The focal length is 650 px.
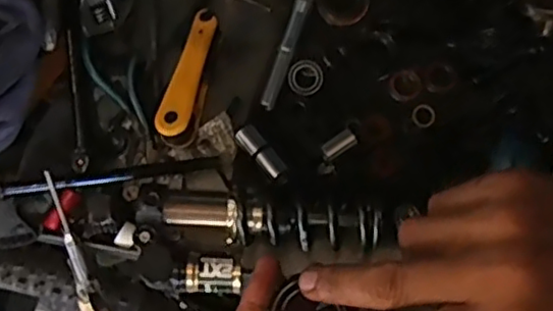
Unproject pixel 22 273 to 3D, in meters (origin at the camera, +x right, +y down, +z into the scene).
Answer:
(-0.302, 0.140, 0.778)

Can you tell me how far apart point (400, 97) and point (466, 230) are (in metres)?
0.326

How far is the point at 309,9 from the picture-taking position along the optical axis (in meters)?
0.618

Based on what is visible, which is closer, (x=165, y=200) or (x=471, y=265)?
(x=471, y=265)

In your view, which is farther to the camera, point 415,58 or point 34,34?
point 415,58

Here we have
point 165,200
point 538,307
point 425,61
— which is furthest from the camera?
point 425,61

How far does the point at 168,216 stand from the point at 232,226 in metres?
0.052

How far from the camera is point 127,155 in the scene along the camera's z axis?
58.9 centimetres

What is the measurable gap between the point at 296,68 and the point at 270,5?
0.079 metres

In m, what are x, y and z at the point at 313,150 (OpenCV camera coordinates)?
(0.033, -0.005, 0.582)

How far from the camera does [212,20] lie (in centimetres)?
60.0

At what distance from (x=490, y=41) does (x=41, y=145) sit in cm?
40.8

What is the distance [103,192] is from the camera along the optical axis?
0.561 meters

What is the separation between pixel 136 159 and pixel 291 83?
15.8 cm

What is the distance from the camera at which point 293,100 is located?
0.599 m

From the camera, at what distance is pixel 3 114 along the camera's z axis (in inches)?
21.19

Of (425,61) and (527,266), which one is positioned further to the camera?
(425,61)

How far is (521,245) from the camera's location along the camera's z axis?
0.263 m

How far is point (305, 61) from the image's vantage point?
60.6 centimetres

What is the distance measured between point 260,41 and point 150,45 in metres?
0.106

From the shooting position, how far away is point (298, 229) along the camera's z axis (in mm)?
518

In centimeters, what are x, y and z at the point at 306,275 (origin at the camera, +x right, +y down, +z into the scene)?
(1.5, 5.9, 32.1)

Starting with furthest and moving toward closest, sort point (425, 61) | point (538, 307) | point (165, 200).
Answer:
point (425, 61), point (165, 200), point (538, 307)
